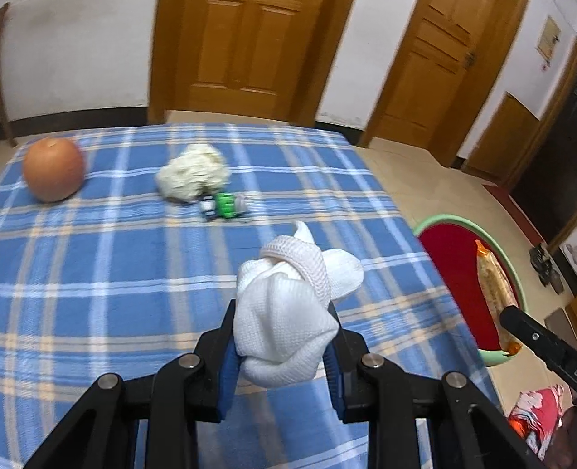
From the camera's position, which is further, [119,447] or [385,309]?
[385,309]

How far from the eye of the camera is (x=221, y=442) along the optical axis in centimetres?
13.4

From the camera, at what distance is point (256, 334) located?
0.089m

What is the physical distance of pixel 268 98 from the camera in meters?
1.626

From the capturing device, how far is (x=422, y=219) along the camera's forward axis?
139.8 cm

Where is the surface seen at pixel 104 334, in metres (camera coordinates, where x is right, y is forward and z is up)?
(-0.131, 0.158, -0.071)

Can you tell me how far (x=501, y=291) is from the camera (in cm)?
16.8

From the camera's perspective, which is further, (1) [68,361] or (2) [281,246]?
(1) [68,361]

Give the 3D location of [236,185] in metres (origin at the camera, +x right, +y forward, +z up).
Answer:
(-0.057, 0.300, 0.054)

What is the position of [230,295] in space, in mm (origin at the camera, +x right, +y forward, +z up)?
(-45, 209, -47)

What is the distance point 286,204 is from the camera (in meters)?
0.297

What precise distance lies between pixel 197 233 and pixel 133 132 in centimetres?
21.9

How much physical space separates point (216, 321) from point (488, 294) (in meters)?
0.213

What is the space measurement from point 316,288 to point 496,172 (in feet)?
10.113

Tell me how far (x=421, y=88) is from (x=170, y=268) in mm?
2202

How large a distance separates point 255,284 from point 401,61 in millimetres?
1790

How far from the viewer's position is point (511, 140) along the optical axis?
6.320 ft

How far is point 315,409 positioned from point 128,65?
1.597m

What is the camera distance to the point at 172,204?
0.848 ft

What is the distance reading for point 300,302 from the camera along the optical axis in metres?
0.086

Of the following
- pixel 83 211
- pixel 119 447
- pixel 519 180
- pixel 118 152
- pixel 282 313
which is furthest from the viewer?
pixel 519 180

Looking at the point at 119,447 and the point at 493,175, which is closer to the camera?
the point at 119,447

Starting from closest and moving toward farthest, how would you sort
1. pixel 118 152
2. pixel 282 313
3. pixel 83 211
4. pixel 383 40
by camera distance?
1. pixel 282 313
2. pixel 83 211
3. pixel 118 152
4. pixel 383 40
